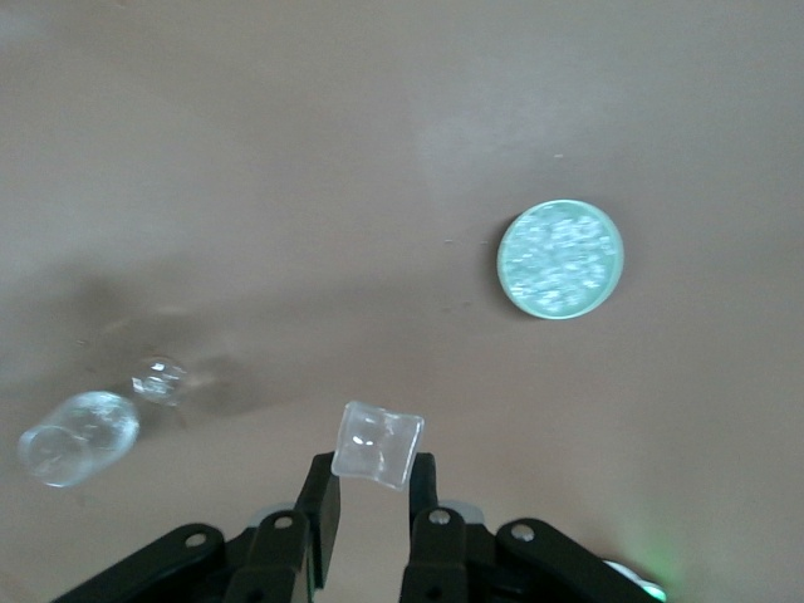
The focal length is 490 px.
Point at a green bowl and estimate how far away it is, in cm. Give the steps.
Location: (559, 256)
Opposite edges: (498, 259), (622, 259)
Size in the image = 622 - 498 = 124 px
Physical size ≈ 13.9 cm
Distance from the camera = focal length · physical size / size in the image = 490 · 13.9 / 124 = 54.9 cm
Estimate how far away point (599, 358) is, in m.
0.621
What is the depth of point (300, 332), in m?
0.628
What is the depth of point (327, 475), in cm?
15.2
